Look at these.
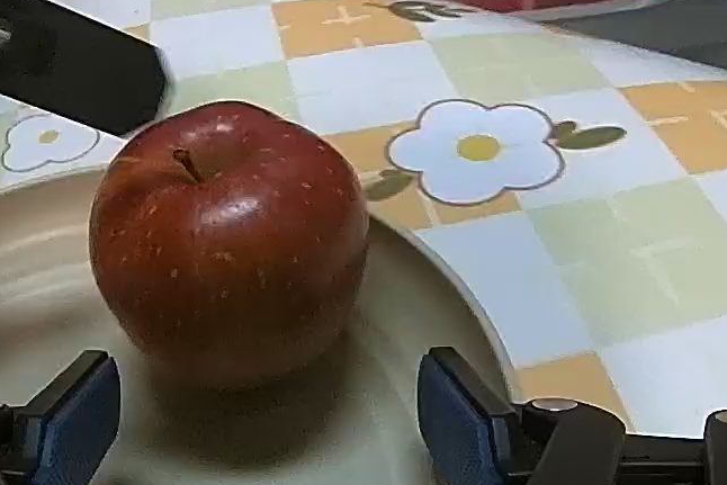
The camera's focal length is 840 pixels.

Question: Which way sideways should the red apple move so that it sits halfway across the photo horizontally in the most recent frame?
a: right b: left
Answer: a: right

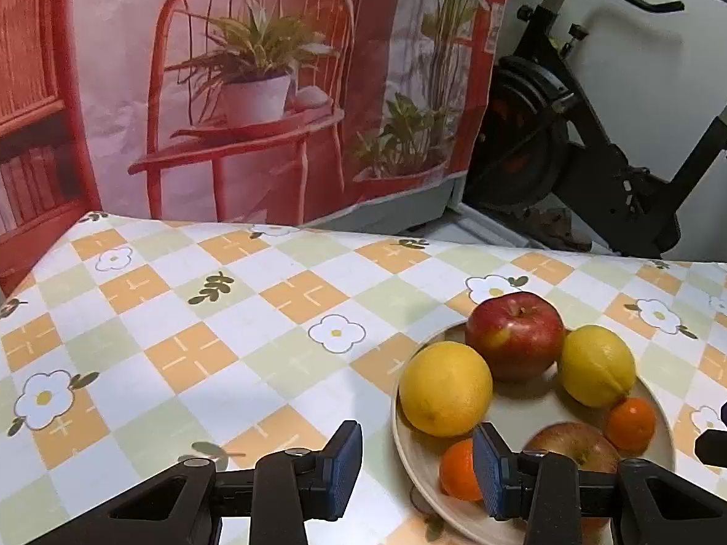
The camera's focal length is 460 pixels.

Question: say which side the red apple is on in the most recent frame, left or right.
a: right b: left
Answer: a: right

